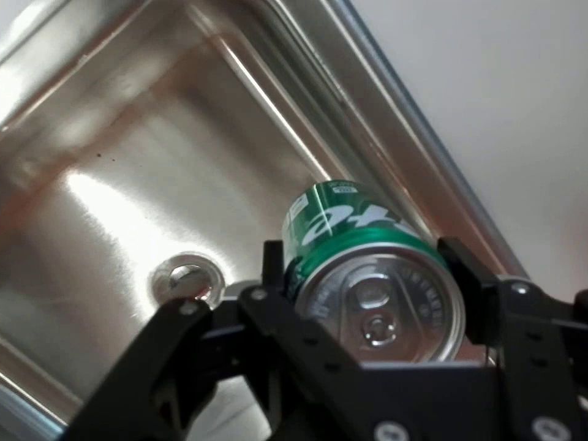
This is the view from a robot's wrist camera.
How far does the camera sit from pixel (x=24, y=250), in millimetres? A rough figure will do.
378 mm
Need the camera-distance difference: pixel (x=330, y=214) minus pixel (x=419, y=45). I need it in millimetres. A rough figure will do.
-90 mm
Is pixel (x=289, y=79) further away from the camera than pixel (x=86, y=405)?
yes
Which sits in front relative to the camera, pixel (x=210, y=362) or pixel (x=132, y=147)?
pixel (x=210, y=362)
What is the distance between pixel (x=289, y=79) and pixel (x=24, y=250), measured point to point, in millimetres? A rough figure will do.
266 mm
